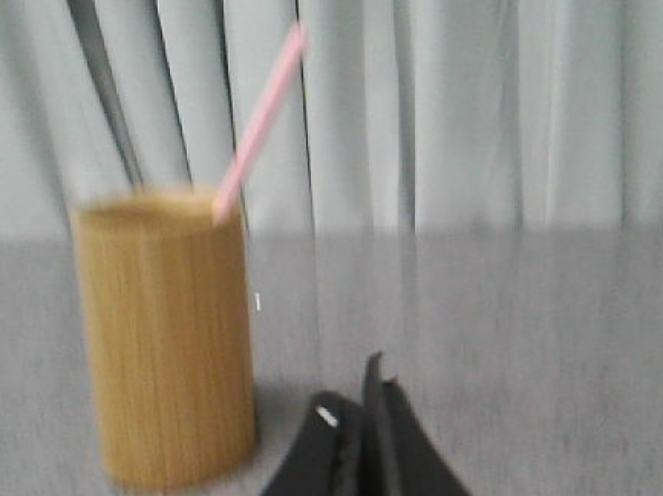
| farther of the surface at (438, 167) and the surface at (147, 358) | the surface at (438, 167) |
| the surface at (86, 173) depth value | 79.8cm |
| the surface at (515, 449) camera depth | 39.1cm |
